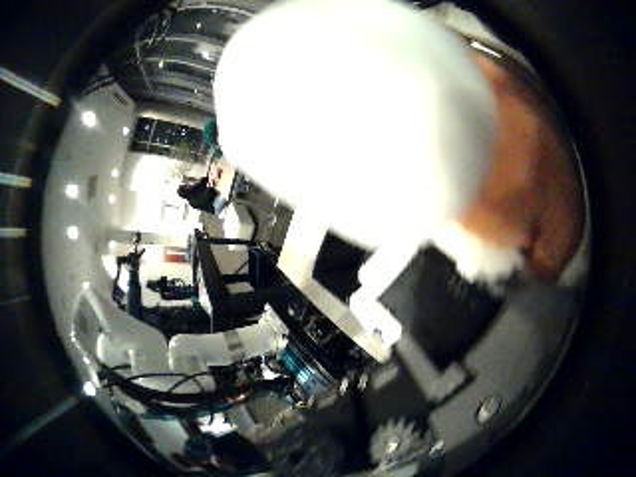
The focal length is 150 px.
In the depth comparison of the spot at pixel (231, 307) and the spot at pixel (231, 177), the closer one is the spot at pixel (231, 307).
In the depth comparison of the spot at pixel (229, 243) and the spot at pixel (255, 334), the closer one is the spot at pixel (255, 334).
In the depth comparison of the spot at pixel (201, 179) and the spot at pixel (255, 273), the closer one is the spot at pixel (255, 273).
